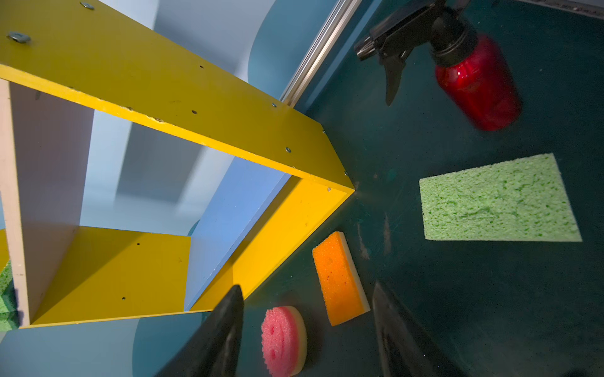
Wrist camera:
the red spray bottle at (473, 82) depth value: 0.189 metres
the surface at (412, 37) depth value: 0.169 metres
the surface at (350, 87) depth value: 0.455 metres
the surface at (165, 198) depth value: 0.676 metres
the surface at (200, 157) depth value: 0.605 metres
the surface at (60, 43) depth value: 0.196 metres
